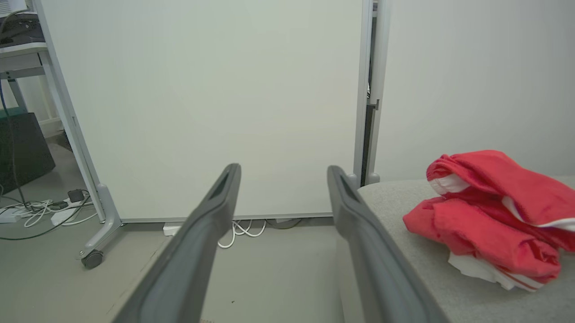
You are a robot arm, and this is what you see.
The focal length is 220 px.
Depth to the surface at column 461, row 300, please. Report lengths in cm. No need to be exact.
23 cm
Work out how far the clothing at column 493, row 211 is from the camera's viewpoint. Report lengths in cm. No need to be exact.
23 cm
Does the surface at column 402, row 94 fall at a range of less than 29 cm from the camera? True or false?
false
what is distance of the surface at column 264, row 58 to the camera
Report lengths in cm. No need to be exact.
66 cm
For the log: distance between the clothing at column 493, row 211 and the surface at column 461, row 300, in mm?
106 mm
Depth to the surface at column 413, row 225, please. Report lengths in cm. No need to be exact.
30 cm
